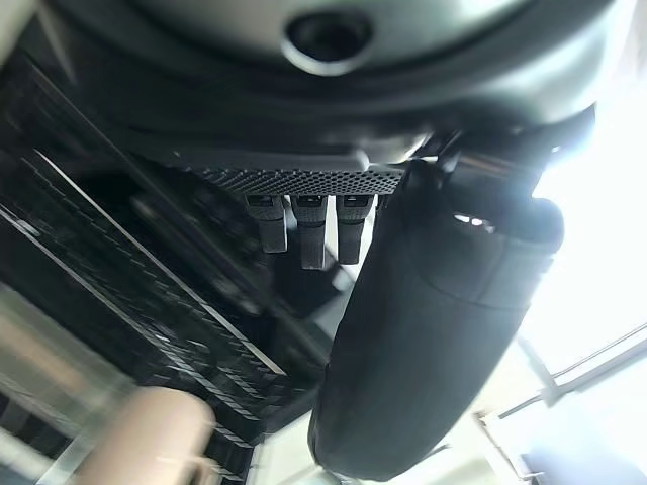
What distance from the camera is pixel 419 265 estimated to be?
0.225 feet

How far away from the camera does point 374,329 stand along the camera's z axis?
7.9cm

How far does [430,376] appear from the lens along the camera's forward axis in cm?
7.9

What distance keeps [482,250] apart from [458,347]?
2.6 centimetres

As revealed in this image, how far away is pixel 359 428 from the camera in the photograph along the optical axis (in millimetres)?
92

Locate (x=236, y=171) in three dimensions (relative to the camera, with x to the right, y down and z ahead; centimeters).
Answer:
(-2.9, -2.3, 8.4)

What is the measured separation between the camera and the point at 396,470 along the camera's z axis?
0.10 meters

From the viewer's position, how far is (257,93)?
5.4cm

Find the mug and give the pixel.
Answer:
(142,445)

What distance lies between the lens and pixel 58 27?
0.04 metres

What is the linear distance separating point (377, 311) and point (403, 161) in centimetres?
3.7

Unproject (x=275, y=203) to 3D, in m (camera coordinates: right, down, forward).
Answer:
(-0.026, -0.021, 0.124)

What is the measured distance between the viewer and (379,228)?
0.07m

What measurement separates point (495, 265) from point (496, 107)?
1.17 inches

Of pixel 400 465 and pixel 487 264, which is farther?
pixel 400 465

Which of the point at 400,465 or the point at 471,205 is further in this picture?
the point at 400,465

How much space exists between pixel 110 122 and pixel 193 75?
2.0 cm
